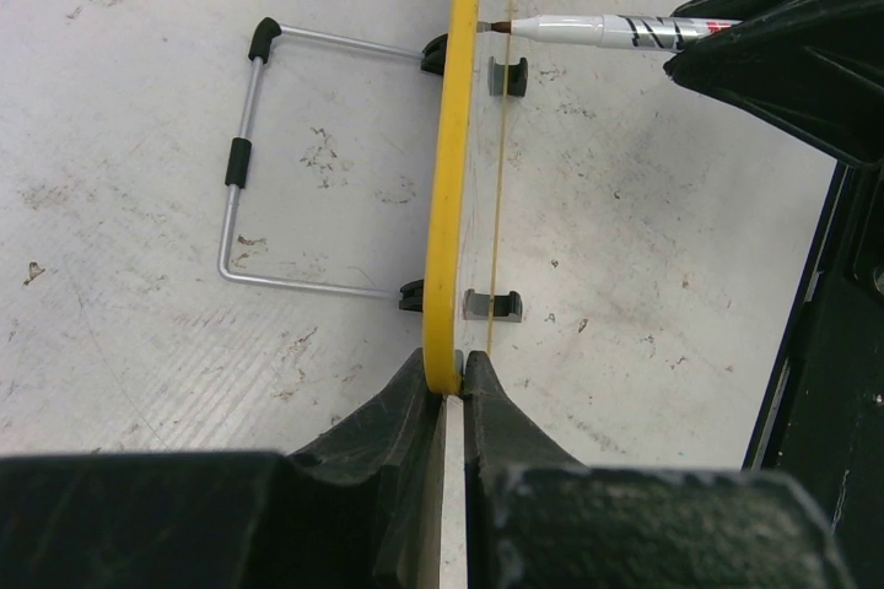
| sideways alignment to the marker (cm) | 6 to the right |
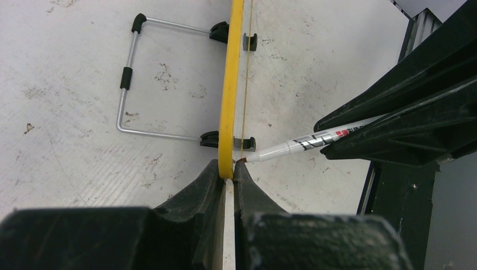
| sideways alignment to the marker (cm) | 6 to the right |
